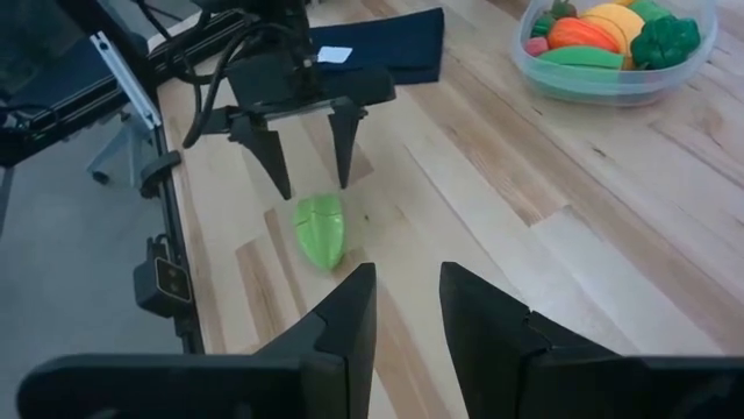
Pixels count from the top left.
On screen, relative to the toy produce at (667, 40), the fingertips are lower.
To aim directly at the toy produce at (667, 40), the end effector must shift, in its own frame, up.
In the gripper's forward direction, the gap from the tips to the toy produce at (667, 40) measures 26.8cm.
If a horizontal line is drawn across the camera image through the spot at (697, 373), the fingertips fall above it.
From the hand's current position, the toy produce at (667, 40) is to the right.
